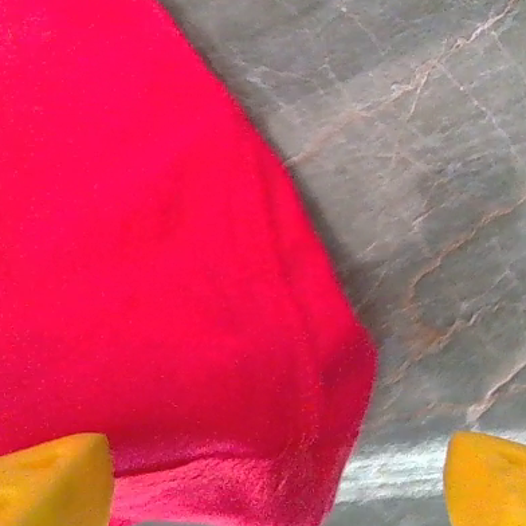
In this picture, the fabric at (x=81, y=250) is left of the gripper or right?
Left, judging by the image.
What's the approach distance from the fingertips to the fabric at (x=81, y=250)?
9.3 centimetres.
